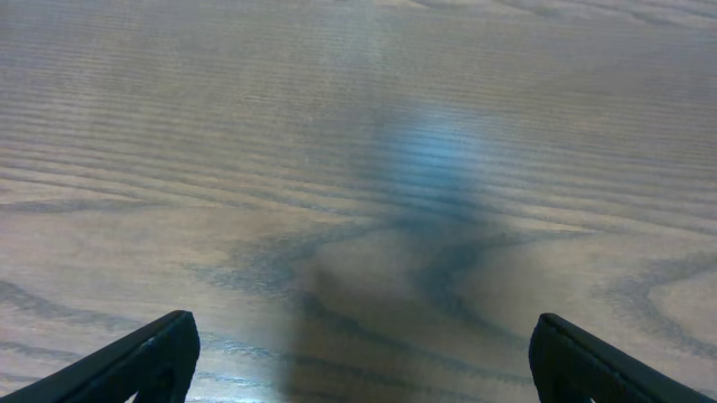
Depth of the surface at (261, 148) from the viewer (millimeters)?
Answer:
227 mm
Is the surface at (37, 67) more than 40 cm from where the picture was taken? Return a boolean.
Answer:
false
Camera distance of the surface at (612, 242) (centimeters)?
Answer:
20.7 cm
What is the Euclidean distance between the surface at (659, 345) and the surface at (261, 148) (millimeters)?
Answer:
244 mm
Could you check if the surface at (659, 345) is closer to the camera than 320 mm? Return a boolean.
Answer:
true
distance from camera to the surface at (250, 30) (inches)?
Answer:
10.6 in
